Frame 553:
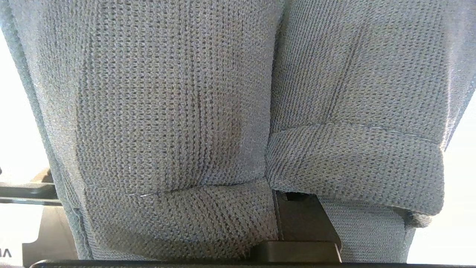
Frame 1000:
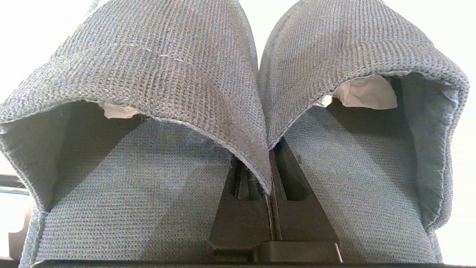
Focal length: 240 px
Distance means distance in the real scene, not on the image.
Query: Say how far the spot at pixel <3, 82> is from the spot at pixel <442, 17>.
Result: About 90.2 cm.
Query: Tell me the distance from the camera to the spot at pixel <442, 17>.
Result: The spot at pixel <442, 17> sits about 47.8 cm away.
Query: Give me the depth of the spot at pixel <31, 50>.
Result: Around 47.6 cm.
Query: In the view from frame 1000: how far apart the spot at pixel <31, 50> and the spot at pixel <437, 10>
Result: About 82.5 cm, straight-line.
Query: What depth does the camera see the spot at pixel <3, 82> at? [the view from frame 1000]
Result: Approximately 48.3 cm.
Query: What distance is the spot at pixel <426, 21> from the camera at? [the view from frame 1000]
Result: About 48.1 cm.
